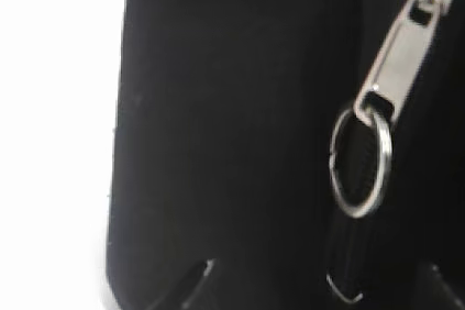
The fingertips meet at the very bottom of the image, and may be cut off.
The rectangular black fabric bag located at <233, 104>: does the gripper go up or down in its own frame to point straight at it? up
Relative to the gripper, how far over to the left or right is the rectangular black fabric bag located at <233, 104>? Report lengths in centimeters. 2.2 centimeters to the left
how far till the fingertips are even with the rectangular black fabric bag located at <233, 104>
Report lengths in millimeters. 32 millimeters
